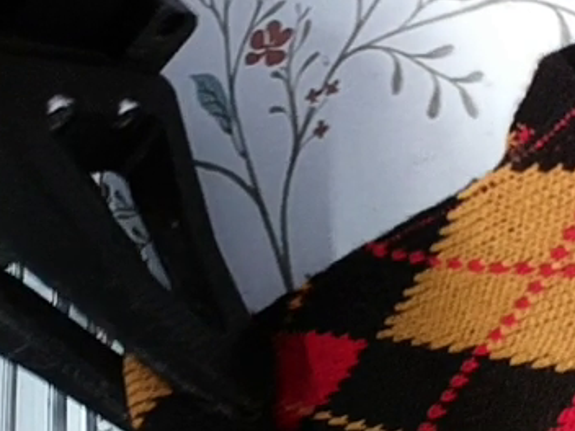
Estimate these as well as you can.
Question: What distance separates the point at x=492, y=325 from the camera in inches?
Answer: 3.2

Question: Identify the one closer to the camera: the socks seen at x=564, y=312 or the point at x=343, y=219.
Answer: socks seen at x=564, y=312

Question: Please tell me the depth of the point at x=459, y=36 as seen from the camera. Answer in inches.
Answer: 4.6

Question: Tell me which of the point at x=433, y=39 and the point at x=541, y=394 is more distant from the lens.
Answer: point at x=433, y=39

